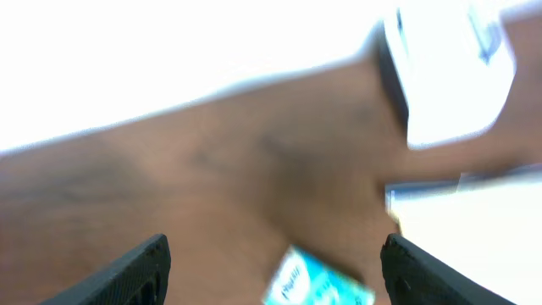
Question: Depth of point x=212, y=135 minus depth of point x=464, y=137? Give it in centimeters. Reply in plain English.
Answer: Estimated 8.0 centimetres.

Question: Depth of point x=61, y=137 minus depth of point x=278, y=141? Give it in centimeters. Reply in plain English.
Answer: Estimated 8.1 centimetres.

Question: How much distance separates the camera from point x=323, y=129? Give it in centimeters. Reply in plain English.
Answer: 33.2 centimetres.

Question: Straight-line distance, point x=496, y=154 to point x=278, y=141? Give it in centimeters. Reply in plain English.
Answer: Around 23.0 centimetres.

Question: How far does point x=496, y=154 lie from the point of view of this shot? Give it in centimeters. Reply in plain English.
Answer: Approximately 27.7 centimetres.

Question: How far from the camera would you say point x=14, y=25 is? Give it in centimeters. Reply in plain English.
Answer: Around 26.5 centimetres.

Question: What distance separates point x=323, y=129 from point x=464, y=137? Give it in centimeters. Reply in plain English.
Answer: Roughly 14.7 centimetres in a straight line.

